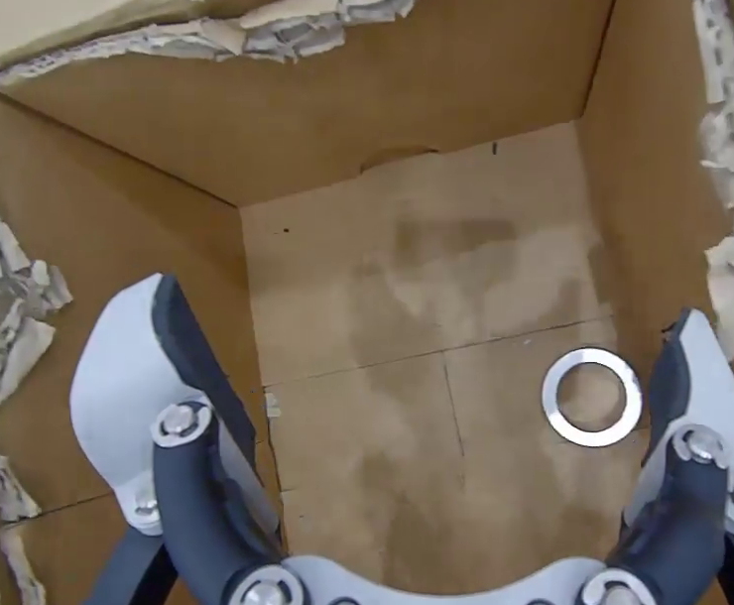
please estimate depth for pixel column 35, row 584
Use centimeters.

Approximately 34.6 cm

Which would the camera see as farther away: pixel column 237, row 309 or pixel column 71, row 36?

Pixel column 237, row 309

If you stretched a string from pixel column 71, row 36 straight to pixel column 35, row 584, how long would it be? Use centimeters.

Approximately 39.9 cm

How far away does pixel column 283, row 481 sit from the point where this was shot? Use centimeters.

Approximately 62.3 cm

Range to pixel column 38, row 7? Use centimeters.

Approximately 39.4 cm

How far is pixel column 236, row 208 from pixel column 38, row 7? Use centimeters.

Approximately 31.9 cm

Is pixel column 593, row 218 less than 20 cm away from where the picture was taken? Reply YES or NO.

NO

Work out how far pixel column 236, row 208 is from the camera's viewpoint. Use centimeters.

Approximately 68.4 cm

